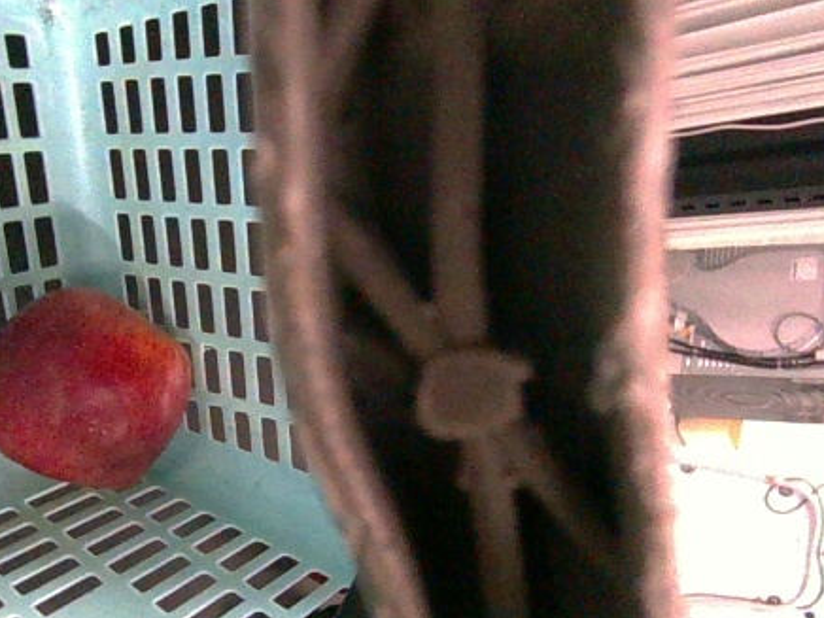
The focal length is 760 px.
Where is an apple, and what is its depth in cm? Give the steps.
Pixel: (80, 386)
Edges: (30, 467), (133, 311)
Size in the image = sqrt((133 - 30)^2 + (467 - 311)^2) = 187 px
Actual size ≈ 7.0 cm
Distance = focal length * actual size / size in the image = 760 * 7.0 / 187 = 28.4 cm
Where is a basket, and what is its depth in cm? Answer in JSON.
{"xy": [8, 78], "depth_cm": 29.3}
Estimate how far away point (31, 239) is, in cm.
31.4
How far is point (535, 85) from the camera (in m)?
0.064
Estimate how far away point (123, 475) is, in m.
0.296
